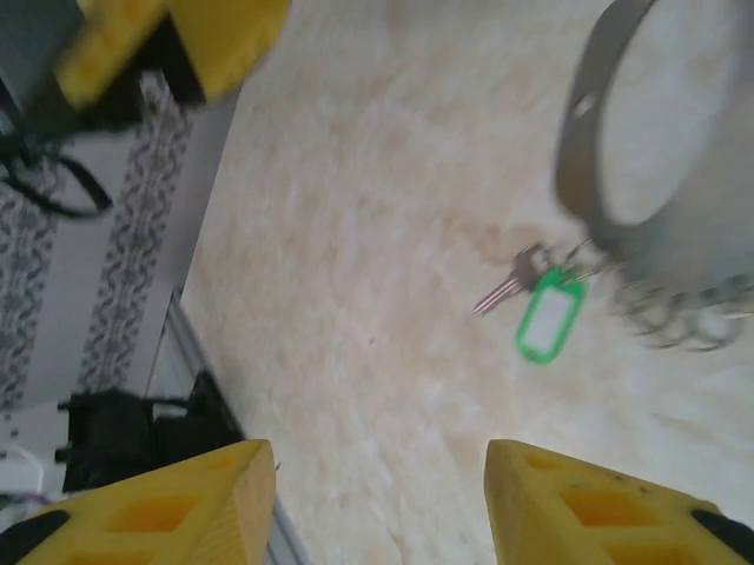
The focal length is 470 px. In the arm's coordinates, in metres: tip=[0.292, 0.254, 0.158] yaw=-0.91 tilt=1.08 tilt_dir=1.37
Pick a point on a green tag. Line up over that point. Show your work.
Green tag: pixel (550, 319)
Spot straight below the gripper: (662, 440)
Gap right in the picture ≈ -0.040 m
Gap up in the picture ≈ 0.056 m
Picture right, in the arm's axes = (cos(yaw), sin(yaw)) = (cos(-0.91), sin(-0.91)) = (0.614, -0.790)
Picture up, in the arm's axes = (-sin(yaw), cos(yaw)) = (0.790, 0.614)
Move = gap right × picture right + gap up × picture up = -0.040 × (0.614, -0.790) + 0.056 × (0.790, 0.614) = (0.020, 0.066) m
New position = tip + move = (0.292, 0.254) + (0.020, 0.066) = (0.312, 0.320) m
Distance to move = √(0.020² + 0.066²) = 0.069 m
Already lined up (within 0.02 m)? 0.069 ≥ 0.02, so no
